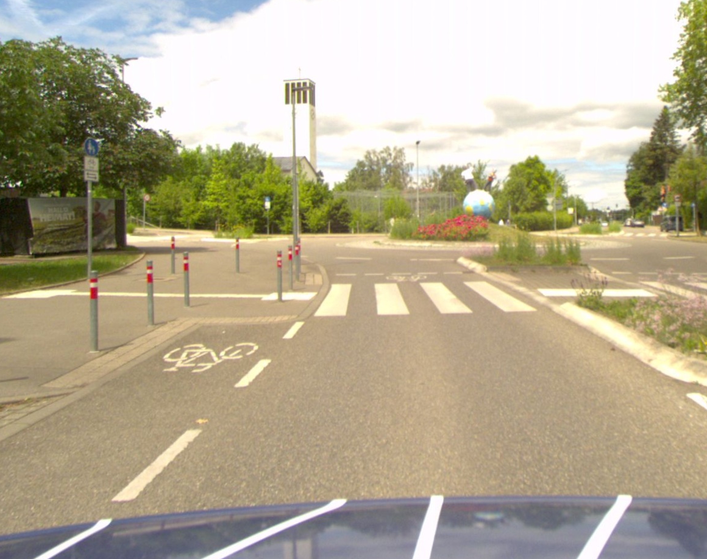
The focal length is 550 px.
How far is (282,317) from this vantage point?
9.61 meters

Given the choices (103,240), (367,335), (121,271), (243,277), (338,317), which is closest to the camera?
(367,335)

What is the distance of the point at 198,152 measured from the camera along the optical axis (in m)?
59.9

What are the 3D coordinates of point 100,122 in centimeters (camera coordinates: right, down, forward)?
(-867, -564, 2078)

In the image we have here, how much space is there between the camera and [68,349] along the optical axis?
7909mm

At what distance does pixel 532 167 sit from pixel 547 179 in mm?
4687

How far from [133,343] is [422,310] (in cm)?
447

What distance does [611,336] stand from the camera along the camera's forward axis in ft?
21.3

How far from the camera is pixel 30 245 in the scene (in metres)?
19.8

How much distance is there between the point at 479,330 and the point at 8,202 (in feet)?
59.2

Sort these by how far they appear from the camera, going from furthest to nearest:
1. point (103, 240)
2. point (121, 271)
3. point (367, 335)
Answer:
point (103, 240) → point (121, 271) → point (367, 335)

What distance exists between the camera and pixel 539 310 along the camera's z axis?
913 cm

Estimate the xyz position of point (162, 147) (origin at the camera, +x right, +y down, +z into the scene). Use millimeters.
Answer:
(-6707, -4852, 21177)

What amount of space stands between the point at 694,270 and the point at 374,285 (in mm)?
10000

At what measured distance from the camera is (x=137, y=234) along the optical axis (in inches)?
1640

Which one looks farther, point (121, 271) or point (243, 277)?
point (121, 271)

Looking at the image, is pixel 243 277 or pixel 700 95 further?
pixel 700 95

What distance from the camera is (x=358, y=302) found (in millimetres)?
10990

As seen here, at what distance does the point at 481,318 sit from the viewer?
879cm

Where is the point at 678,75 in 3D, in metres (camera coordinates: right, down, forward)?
(28.43, -17.57, 42.84)

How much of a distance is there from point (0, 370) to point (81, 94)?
15.4 meters

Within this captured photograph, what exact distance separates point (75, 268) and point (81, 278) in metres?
2.35
